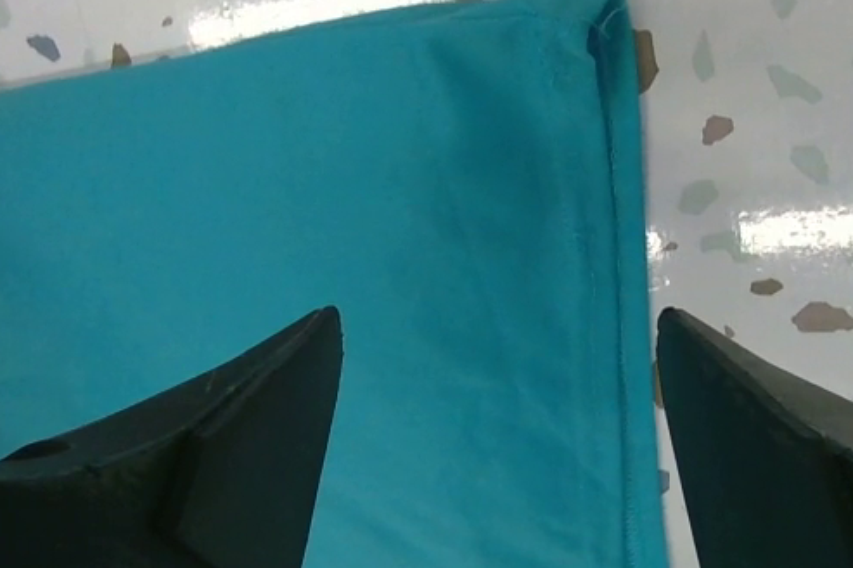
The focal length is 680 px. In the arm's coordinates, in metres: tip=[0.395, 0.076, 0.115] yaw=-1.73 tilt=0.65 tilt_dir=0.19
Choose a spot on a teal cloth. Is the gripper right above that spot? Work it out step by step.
Teal cloth: pixel (426, 170)
Spot straight below the gripper: (569, 219)
Error right in the image ≈ -0.053 m
Error up in the image ≈ 0.016 m
Image right, in the arm's axes = (cos(yaw), sin(yaw)) = (cos(-1.73), sin(-1.73)) = (-0.159, -0.987)
Image up, in the arm's axes = (-sin(yaw), cos(yaw)) = (0.987, -0.159)
Move = error right · image right + error up · image up = -0.053 · (-0.159, -0.987) + 0.016 · (0.987, -0.159) = (0.024, 0.050) m
Target = tip + move = (0.395, 0.076) + (0.024, 0.050) = (0.419, 0.126) m
Length of the move = √(0.024² + 0.050²) = 0.055 m
Lined up (within 0.02 m)? 0.055 ≥ 0.02, so no
